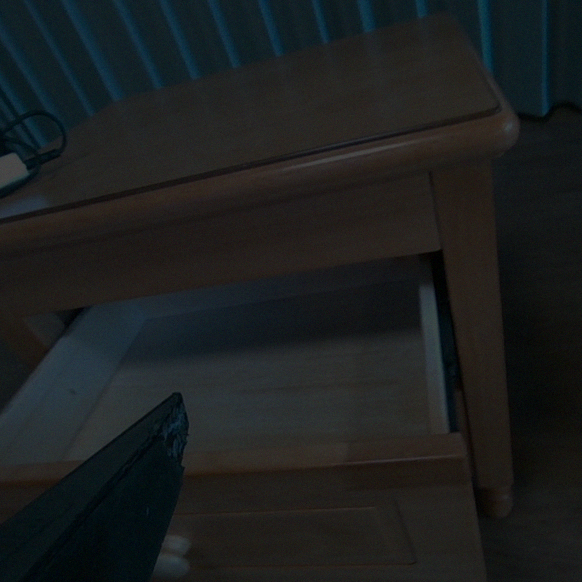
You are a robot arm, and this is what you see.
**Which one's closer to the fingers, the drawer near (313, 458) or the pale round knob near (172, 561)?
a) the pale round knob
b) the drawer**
b) the drawer

